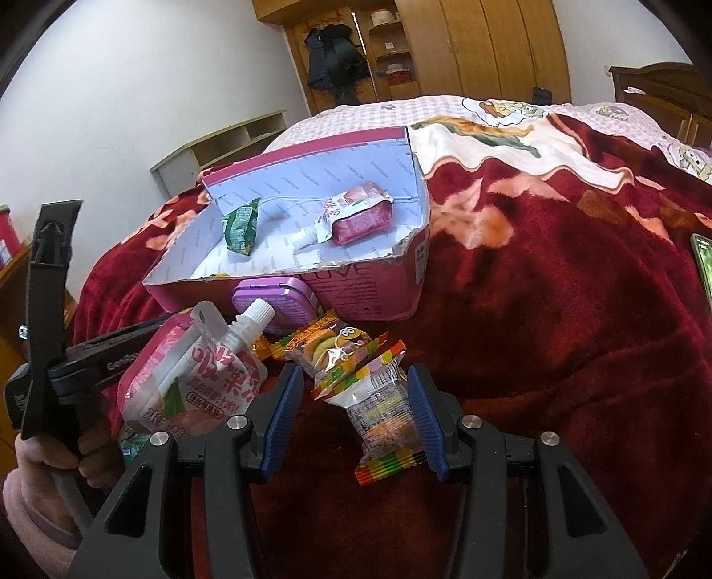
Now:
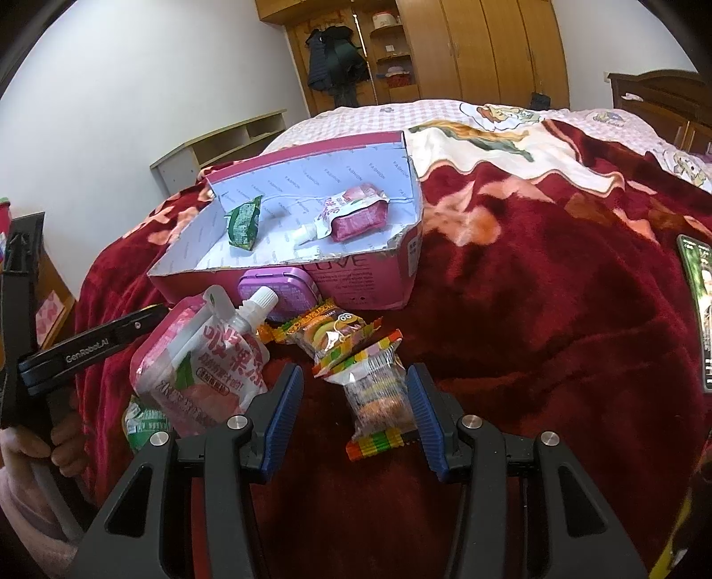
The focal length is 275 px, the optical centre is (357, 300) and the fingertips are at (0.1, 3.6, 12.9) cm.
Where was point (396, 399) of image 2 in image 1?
[404, 419]
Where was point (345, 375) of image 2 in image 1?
[347, 396]
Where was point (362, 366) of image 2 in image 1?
[364, 385]
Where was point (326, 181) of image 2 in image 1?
[326, 181]
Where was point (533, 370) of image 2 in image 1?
[551, 389]
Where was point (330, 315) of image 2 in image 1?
[331, 329]
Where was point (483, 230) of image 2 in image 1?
[494, 231]
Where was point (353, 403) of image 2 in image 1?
[357, 426]
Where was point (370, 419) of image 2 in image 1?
[378, 443]
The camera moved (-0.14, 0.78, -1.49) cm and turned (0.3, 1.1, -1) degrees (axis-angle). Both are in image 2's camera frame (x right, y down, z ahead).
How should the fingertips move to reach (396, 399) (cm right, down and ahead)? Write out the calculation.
Same point in image 1: (404, 419)
Lens distortion: too large to triangulate
Depth by eye ≈ 12.6 cm
Right of the camera ≈ 1.9 cm
Down from the camera ≈ 4.8 cm
Offset = (right, down, depth) − fingertips = (1.9, 4.8, 12.6) − (0.1, 3.6, 12.9) = (1.8, 1.2, -0.3) cm
Is that point where the fingertips would close? maybe
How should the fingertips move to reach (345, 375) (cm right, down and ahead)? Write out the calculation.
Same point in image 1: (347, 396)
Lens distortion: too large to triangulate
Depth by eye ≈ 14.0 cm
Right of the camera ≈ -0.6 cm
Down from the camera ≈ 4.0 cm
Offset = (right, down, depth) − fingertips = (-0.6, 4.0, 14.0) − (0.1, 3.6, 12.9) = (-0.7, 0.4, 1.1) cm
Is that point where the fingertips would close? maybe
